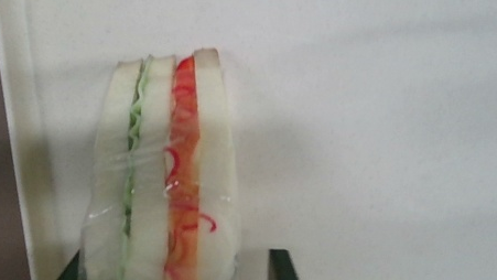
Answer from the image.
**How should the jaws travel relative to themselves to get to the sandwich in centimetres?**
left by 0.6, up by 2.5, back by 2.1

